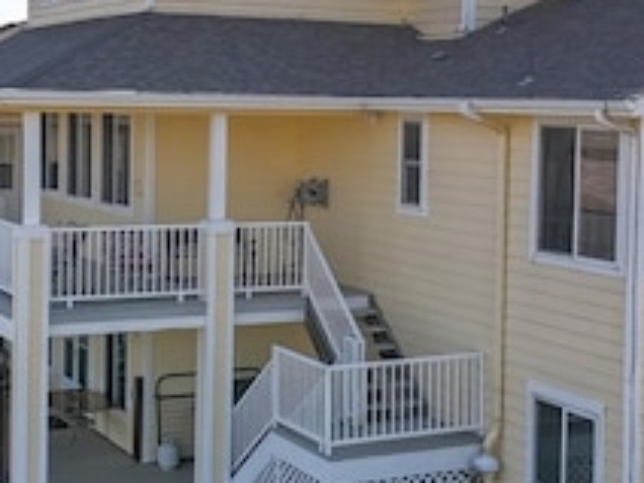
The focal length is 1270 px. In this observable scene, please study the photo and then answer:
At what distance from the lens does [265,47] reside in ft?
50.8

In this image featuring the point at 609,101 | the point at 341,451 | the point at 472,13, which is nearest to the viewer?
the point at 609,101

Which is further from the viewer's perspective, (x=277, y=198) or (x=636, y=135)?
(x=277, y=198)

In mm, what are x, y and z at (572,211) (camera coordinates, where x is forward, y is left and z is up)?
(11932, -2341, 292)

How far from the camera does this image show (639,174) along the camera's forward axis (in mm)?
11016

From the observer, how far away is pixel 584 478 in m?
11.9

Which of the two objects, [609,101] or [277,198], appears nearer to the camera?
[609,101]

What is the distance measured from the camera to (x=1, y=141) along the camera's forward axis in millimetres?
20812

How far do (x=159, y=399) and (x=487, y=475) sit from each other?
488 cm

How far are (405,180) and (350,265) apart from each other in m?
1.58

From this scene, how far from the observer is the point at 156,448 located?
1625 cm

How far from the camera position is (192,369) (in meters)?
16.3

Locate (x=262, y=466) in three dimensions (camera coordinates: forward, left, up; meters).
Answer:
(14.01, 0.65, -2.44)

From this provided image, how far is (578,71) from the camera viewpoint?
1215cm

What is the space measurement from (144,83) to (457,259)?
3875mm

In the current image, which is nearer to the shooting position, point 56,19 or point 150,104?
point 150,104

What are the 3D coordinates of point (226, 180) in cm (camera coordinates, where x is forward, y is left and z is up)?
(1494, 113, 72)

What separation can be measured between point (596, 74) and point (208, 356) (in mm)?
5407

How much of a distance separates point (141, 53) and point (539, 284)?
5.42 m

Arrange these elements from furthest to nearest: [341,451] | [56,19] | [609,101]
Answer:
[56,19], [341,451], [609,101]

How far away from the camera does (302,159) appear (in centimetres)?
1626

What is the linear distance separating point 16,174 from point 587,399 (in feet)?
38.3

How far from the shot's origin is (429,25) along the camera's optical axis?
16583mm
